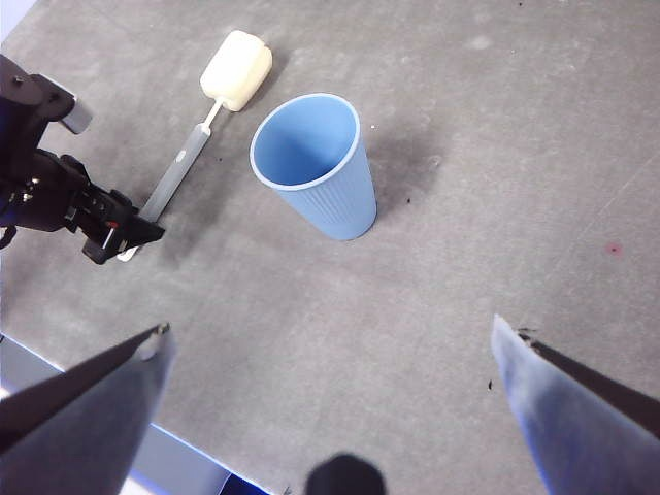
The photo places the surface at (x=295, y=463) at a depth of 9 centimetres.
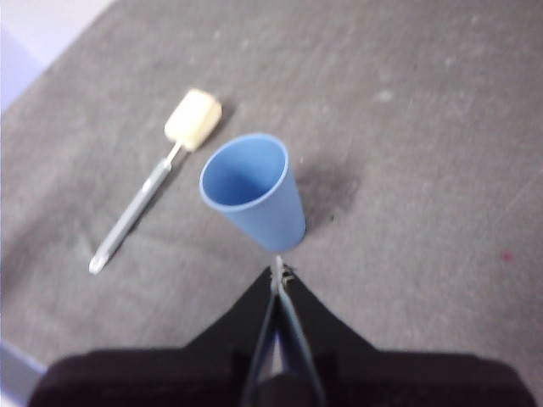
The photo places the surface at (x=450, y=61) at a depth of 47 centimetres.
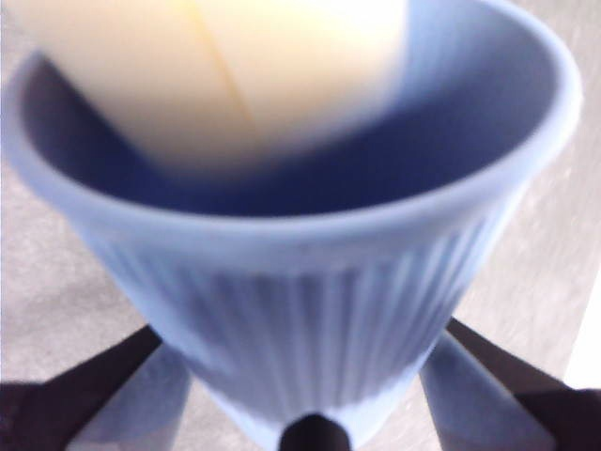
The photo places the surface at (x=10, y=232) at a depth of 15 centimetres.
